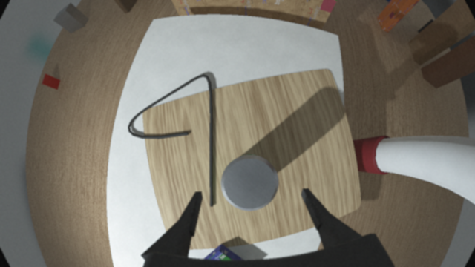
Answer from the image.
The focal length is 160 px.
**Question:** 4 centimeters forward along the gripper axis — would that still leave it short of the can? (yes/no)
**Answer:** Yes

**Question:** What forward advance puts the fingertips level with the spot at <149, 133>? Use cm.
**Answer:** Looks like 22.3 centimeters.

**Question:** How much do the fingers need to go left or right to get in line with the spot at <149, 133>? Use cm.
**Answer:** From here, 19.6 centimeters to the left.

**Question:** Would the gripper still be short of the spot at <225, 39> after advancing 40 centimeters in the direction it points? (yes/no)
**Answer:** No

**Question:** Operator question: how far should I jog the arm left/right and up/down to center on the spot at <225, 39>? Use cm.
**Answer:** 3.3 centimeters to the left and 14.5 centimeters up.

**Question:** State the lateral offset of the spot at <181, 166> with respect to the gripper tips. Use cm.
**Answer:** That's 11.8 centimeters to the left.

